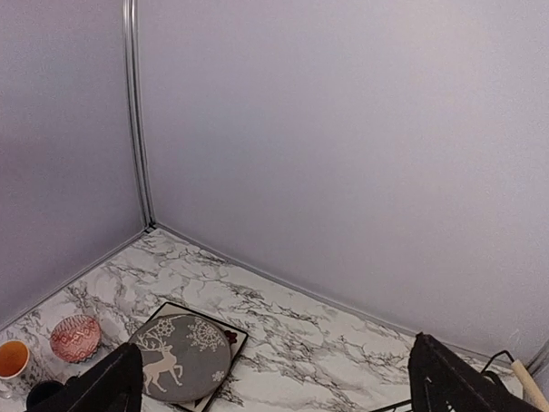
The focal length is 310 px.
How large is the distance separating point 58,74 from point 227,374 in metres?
0.766

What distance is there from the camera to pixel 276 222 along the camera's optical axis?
72.8cm

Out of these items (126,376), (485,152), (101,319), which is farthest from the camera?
(101,319)

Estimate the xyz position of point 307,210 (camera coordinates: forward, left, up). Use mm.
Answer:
(670, -70, -9)

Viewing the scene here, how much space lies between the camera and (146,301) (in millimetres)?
682

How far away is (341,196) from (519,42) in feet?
1.443

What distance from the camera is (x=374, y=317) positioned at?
681 mm

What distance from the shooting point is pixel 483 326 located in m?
0.549

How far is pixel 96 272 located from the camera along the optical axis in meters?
0.746

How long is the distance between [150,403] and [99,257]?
530mm

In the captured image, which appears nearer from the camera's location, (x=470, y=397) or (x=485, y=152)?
(x=470, y=397)

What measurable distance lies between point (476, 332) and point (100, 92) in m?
1.096

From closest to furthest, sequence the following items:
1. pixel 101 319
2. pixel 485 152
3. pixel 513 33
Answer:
pixel 513 33, pixel 485 152, pixel 101 319

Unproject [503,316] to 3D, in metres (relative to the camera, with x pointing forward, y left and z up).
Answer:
(0.517, -0.489, -0.235)

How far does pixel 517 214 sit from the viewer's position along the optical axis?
17.30 inches

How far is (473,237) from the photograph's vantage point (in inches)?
19.73

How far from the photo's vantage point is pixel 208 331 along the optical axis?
606 mm

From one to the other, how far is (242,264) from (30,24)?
31.77 inches

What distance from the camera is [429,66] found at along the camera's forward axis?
1.407 ft

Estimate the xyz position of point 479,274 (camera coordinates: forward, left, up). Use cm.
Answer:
(51.9, -40.6, -13.6)

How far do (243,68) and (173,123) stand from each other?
0.881 ft

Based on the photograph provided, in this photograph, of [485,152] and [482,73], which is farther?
[485,152]

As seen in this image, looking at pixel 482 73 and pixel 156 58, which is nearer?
pixel 482 73
